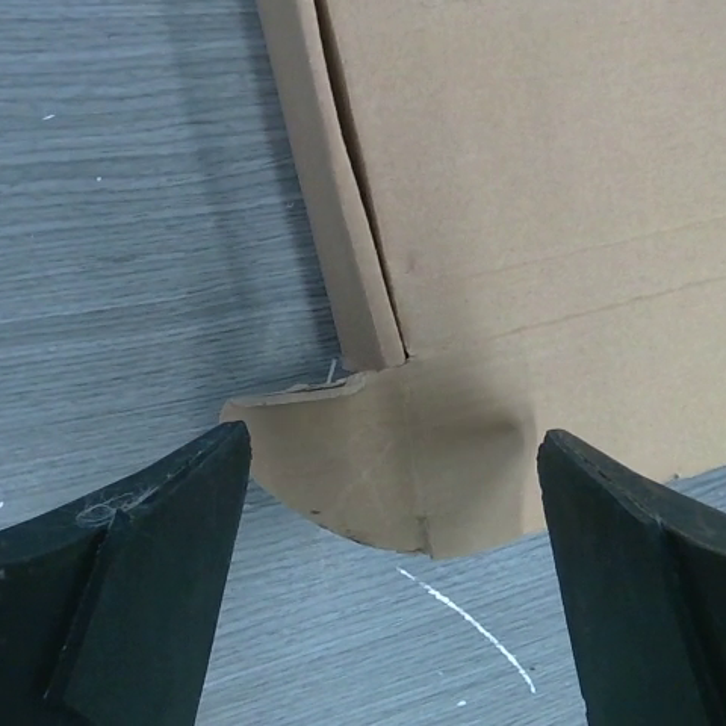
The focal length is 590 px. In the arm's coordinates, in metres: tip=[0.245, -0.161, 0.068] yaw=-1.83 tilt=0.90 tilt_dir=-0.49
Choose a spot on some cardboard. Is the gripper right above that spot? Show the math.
Cardboard: pixel (602, 212)
Spot straight below the gripper: (388, 433)
Error right in the picture ~ 0.056 m
Error up in the picture ~ 0.059 m
Picture right, in the arm's axes = (cos(yaw), sin(yaw)) = (cos(-1.83), sin(-1.83)) = (-0.256, -0.967)
Picture up, in the arm's axes = (-sin(yaw), cos(yaw)) = (0.967, -0.256)
Move = error right * picture right + error up * picture up = 0.056 * (-0.256, -0.967) + 0.059 * (0.967, -0.256) = (0.043, -0.069) m
Target = tip + move = (0.245, -0.161) + (0.043, -0.069) = (0.288, -0.230) m
Length of the move = sqrt(0.043**2 + (-0.069)**2) = 0.081 m
Lined up (within 0.02 m)? 0.081 >= 0.02, so no
